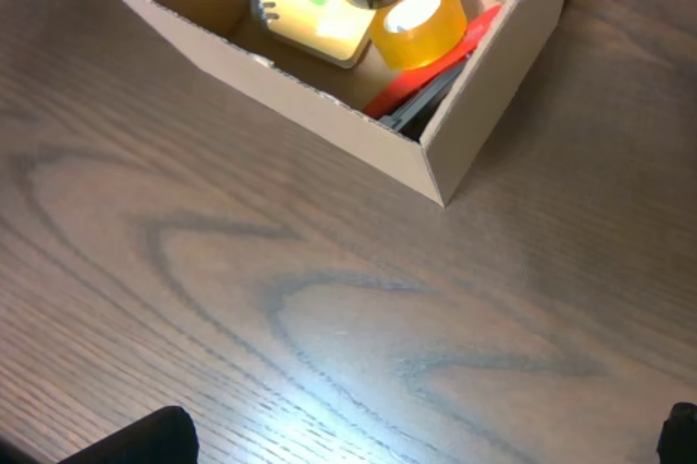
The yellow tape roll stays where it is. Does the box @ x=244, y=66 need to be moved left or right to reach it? Right.
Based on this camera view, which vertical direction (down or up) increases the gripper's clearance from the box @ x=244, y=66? Down.
